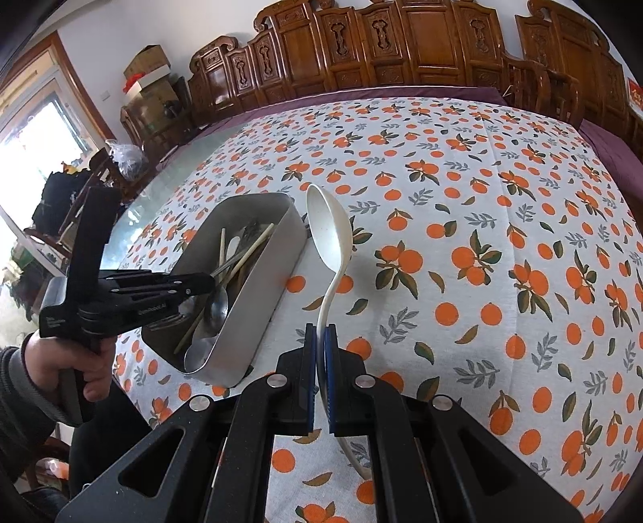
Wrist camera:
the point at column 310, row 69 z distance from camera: 102.9 cm
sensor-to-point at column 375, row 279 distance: 22.8 cm
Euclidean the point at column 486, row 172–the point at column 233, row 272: 35.2 cm
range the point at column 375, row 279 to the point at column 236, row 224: 20.8 cm
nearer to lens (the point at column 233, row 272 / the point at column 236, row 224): the point at column 233, row 272
